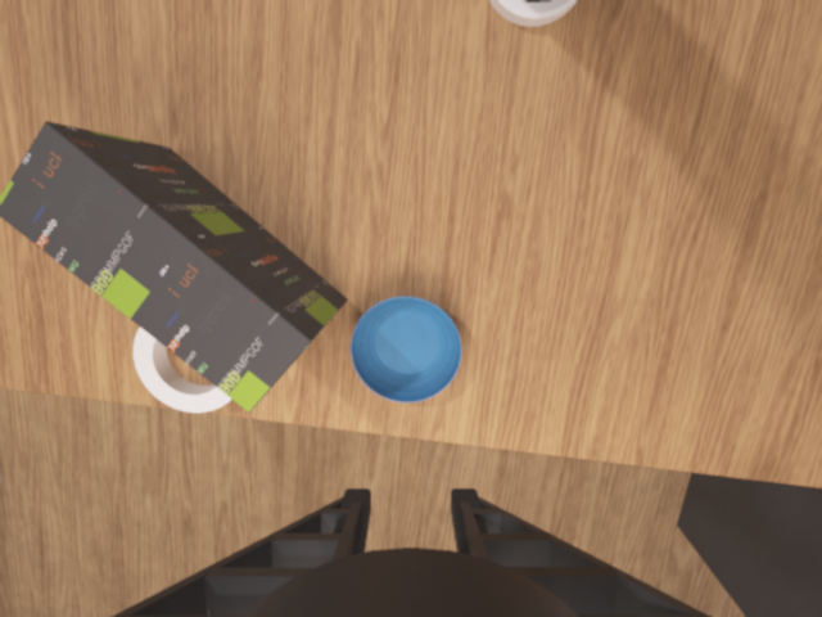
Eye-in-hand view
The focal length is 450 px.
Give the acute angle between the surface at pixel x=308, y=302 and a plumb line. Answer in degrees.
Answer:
Around 0°.
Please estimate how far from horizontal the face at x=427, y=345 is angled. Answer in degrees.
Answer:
Around 0°.
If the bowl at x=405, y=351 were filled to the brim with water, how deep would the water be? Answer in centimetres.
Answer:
Around 2.6 cm.
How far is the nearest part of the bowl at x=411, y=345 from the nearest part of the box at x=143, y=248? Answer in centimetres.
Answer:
Around 2.1 cm.
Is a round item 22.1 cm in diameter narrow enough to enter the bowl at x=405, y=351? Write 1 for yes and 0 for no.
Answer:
0
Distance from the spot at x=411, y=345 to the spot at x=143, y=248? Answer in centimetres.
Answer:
Around 24.8 cm.
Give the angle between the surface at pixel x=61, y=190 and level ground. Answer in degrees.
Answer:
Around 0°.
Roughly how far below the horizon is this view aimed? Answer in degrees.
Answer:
Around 76°.
